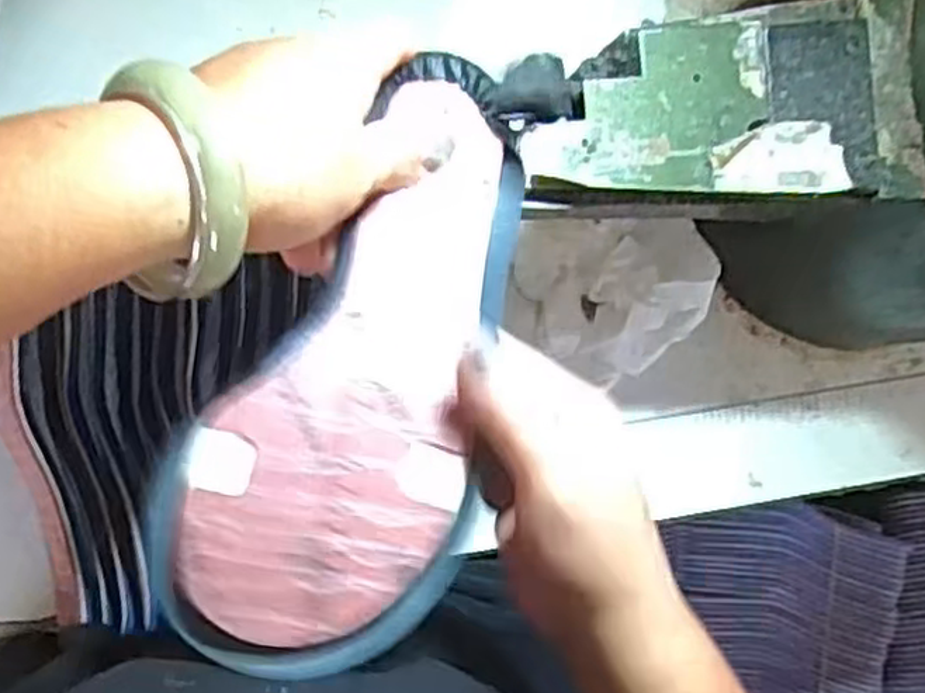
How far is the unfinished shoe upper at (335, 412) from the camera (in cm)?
34.2
